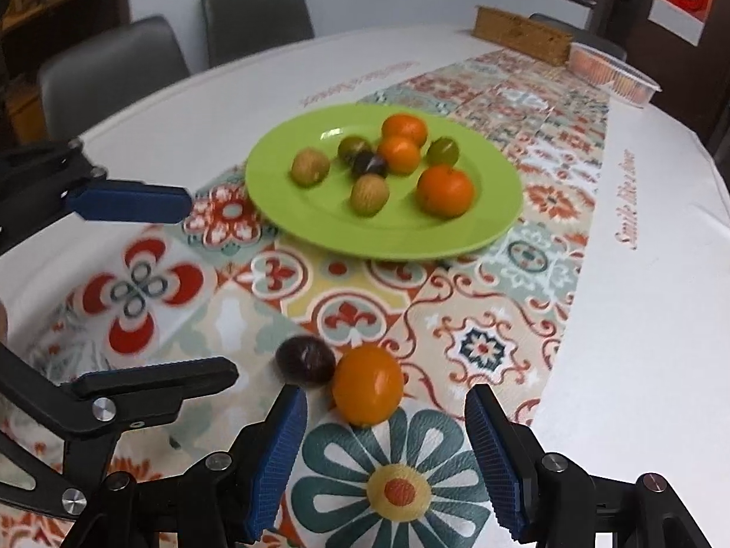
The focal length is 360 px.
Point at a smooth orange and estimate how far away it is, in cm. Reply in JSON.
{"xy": [444, 189], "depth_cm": 23.6}
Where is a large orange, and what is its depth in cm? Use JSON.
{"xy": [369, 378], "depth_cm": 15.3}
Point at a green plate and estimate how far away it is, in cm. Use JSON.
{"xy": [320, 216], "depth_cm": 23.5}
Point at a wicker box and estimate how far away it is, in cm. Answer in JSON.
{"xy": [499, 26], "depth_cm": 73.2}
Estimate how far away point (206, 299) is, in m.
0.200
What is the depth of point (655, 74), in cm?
140.3
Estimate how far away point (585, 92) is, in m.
0.605
